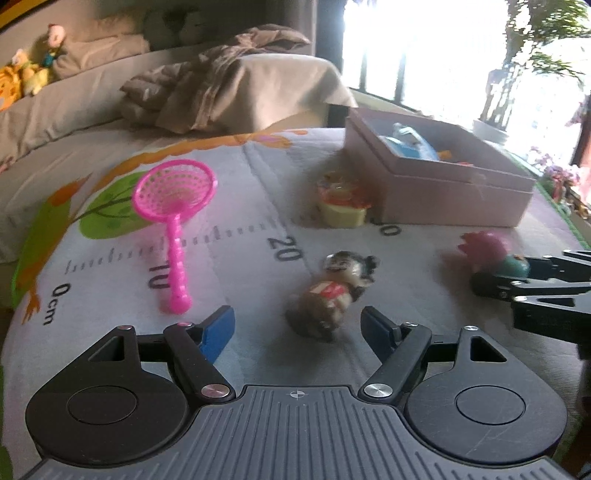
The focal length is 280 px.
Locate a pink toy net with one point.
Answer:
(174,222)

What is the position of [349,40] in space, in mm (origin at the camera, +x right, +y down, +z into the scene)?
(710, -2690, 2876)

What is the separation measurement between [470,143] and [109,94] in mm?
1246

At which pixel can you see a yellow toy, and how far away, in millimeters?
(344, 207), 238 millimeters

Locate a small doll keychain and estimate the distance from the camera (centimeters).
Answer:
[331, 295], 15.0 centimeters

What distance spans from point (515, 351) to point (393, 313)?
103mm

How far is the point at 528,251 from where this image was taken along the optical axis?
229 millimetres

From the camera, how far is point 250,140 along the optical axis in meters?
0.39

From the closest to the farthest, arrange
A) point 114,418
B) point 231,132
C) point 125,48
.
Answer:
1. point 114,418
2. point 231,132
3. point 125,48

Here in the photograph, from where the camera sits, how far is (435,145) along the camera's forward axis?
0.38 metres

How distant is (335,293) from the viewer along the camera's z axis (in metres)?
0.15

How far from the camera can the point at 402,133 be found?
10.85 inches

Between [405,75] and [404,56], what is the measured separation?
0.719ft

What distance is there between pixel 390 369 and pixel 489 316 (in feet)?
0.52

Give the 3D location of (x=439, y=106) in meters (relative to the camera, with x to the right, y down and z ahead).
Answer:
(1.405, -1.337, 2.199)

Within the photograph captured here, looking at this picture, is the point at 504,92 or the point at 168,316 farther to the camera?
the point at 504,92

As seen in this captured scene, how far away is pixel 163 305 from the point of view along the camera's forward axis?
0.17m

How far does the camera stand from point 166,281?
7.28 inches

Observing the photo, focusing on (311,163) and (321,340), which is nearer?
(321,340)

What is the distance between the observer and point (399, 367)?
69mm

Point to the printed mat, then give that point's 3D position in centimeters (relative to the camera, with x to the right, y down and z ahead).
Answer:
(240, 222), at (-5.0, -1.9, 24.6)
